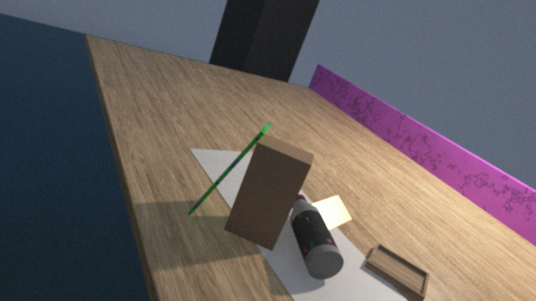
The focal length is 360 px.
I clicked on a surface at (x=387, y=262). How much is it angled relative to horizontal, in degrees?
0

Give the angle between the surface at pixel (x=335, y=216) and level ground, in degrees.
27

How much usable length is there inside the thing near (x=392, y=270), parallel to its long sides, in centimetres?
9

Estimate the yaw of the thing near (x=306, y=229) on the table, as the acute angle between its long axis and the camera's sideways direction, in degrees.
79

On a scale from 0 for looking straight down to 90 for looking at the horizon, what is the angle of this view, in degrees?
68

